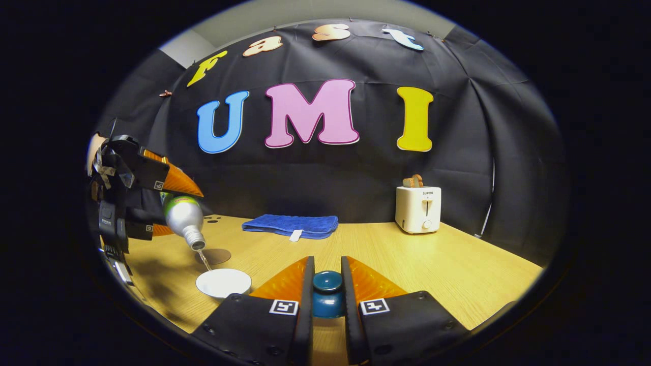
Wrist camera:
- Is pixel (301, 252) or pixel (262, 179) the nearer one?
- pixel (301, 252)
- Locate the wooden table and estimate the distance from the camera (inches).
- (432, 269), 9.2 inches
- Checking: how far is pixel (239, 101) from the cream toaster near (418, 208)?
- 33.5 inches
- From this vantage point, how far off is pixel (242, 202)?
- 28.0 inches
